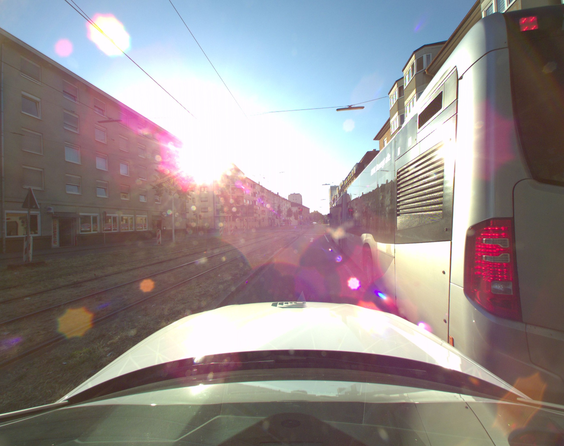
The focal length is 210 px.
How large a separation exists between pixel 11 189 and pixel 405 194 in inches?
941

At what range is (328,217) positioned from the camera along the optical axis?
1938 centimetres

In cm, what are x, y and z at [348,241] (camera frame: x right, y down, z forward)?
(219, 69, 735)

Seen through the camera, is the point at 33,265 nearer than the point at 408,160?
No

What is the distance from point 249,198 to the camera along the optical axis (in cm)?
6649

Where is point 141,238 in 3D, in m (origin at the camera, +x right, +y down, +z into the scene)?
(-17.48, 1.95, 25.54)

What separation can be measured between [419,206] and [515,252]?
97 centimetres

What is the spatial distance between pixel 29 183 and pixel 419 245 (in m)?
24.7

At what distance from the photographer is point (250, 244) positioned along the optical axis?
15.6m

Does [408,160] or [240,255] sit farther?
[240,255]

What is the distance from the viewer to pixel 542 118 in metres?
1.44

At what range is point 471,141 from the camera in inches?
61.9

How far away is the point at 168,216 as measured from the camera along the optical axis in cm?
3025

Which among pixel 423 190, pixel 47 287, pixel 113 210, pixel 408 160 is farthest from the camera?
pixel 113 210

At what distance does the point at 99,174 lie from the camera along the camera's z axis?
2079 cm

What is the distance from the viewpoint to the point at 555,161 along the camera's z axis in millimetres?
1430

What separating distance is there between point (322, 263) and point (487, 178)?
6539mm

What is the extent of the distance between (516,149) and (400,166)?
1.36 meters

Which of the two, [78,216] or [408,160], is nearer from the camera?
[408,160]

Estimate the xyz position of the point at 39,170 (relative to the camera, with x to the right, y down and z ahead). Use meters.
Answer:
(-18.99, -3.89, 16.29)

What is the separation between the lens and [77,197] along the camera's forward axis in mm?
18710

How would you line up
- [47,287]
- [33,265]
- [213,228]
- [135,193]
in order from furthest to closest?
[213,228] > [135,193] > [33,265] > [47,287]

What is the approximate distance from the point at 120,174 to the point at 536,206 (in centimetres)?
2995
